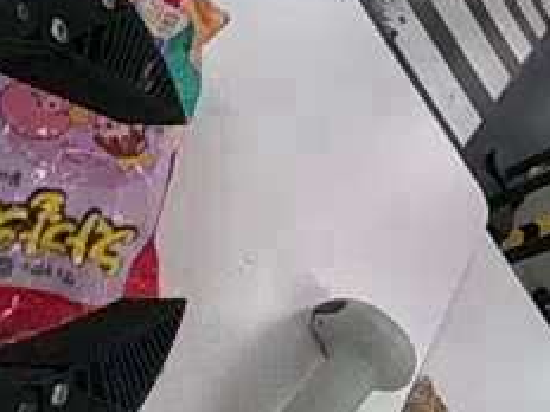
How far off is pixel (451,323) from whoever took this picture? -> Its depth is about 56.3 centimeters.
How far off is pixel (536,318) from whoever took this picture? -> Its depth is about 69.9 centimeters.
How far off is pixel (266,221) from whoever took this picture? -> Its depth is about 39.3 centimeters.
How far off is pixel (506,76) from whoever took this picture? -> Its depth is about 328.0 centimeters.
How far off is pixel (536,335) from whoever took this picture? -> Its depth is about 67.6 centimeters.
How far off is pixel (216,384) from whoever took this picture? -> Its depth is about 31.8 centimeters.
